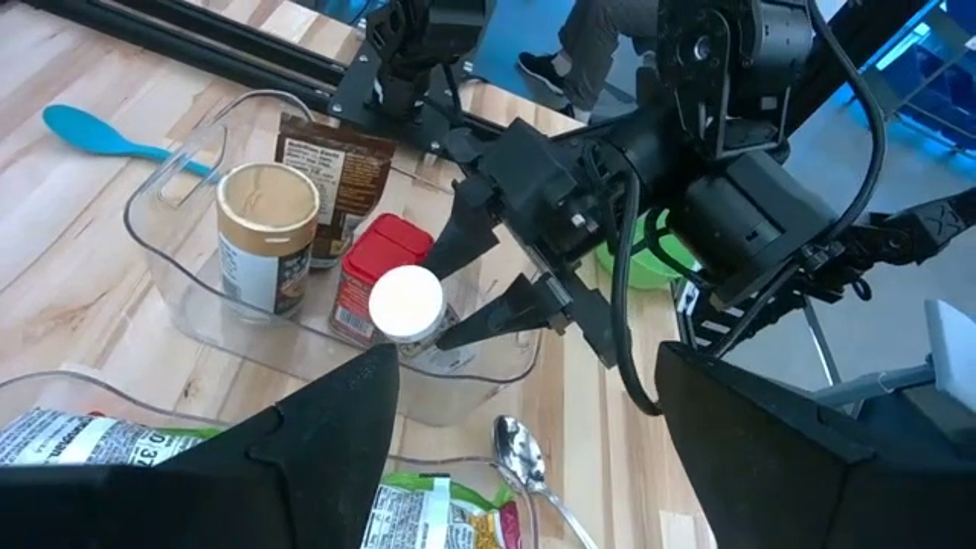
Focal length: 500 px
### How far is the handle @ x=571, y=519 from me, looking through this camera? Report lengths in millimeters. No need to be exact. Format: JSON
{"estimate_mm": 366}

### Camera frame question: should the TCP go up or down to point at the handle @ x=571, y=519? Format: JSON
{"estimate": "down"}

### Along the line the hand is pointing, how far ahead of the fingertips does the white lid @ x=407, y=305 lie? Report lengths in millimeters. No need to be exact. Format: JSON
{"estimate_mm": 161}

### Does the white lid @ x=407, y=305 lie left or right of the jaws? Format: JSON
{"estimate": "left"}

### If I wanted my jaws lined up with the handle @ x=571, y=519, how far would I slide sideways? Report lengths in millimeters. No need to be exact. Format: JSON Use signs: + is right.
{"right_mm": 49}

